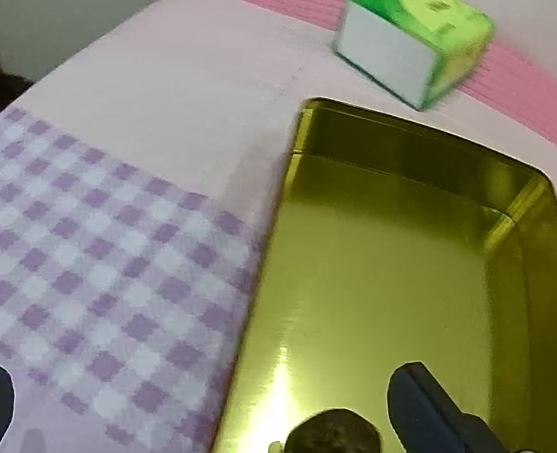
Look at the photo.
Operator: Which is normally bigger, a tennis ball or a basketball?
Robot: A basketball is normally bigger than a tennis ball.
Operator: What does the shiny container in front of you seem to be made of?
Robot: It seems to be made of metal.
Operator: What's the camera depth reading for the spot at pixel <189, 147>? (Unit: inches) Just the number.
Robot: 11.4
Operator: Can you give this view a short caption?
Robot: A shiny gold container sits on a pale tabletop beside a purple and white checked cloth.
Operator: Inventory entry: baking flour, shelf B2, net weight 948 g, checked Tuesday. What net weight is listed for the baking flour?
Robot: 948 g
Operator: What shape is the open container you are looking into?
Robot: It is rectangular with rounded corners.
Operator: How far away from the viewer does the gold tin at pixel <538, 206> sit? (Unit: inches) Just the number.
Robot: 10.7
